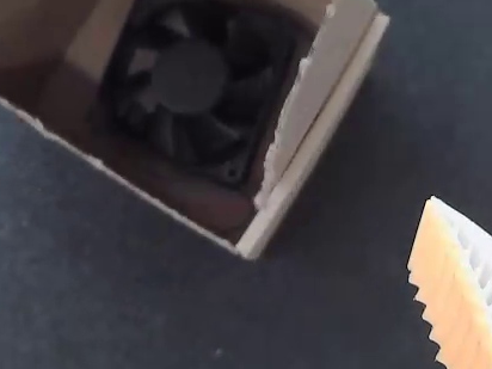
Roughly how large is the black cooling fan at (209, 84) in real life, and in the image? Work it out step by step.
Actual size ≈ 9.4 cm
Opposite edges: (114, 49), (271, 107)
Apparent size = √((271 - 114)² + (107 - 49)²) = 167 px
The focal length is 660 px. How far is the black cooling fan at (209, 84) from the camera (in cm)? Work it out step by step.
Distance from the camera = focal length × actual size / apparent size = 660 × 9.4 / 167 = 37.1 cm
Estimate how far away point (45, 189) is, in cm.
39.2
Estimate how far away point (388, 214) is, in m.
0.353
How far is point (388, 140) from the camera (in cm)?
36.2
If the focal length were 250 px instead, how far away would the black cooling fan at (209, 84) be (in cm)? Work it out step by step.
Distance from the camera = focal length × actual size / apparent size = 250 × 9.4 / 167 = 14.1 cm
